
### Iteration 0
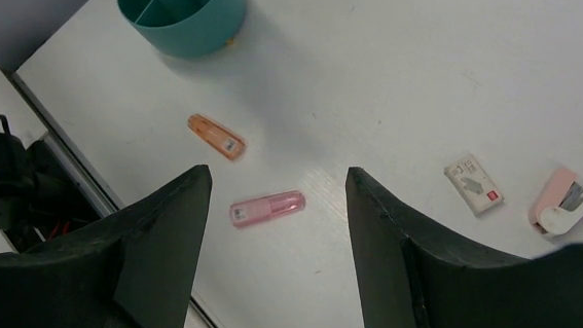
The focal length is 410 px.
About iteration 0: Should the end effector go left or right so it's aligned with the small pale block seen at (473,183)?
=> Right
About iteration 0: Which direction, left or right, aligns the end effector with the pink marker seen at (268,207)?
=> Left

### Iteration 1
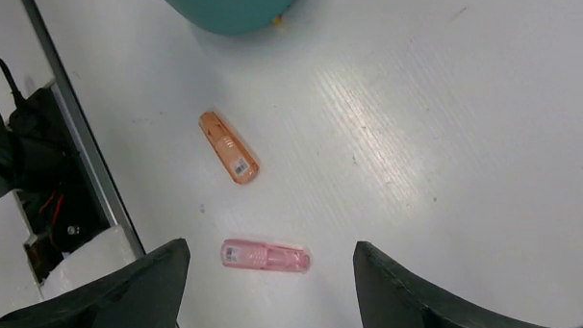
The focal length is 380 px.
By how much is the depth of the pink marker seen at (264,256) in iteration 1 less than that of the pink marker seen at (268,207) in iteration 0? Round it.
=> 0.09 metres
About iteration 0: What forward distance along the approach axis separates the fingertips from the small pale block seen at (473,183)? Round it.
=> 0.14 metres
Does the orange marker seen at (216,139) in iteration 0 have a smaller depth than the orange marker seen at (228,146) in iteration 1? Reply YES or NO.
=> NO
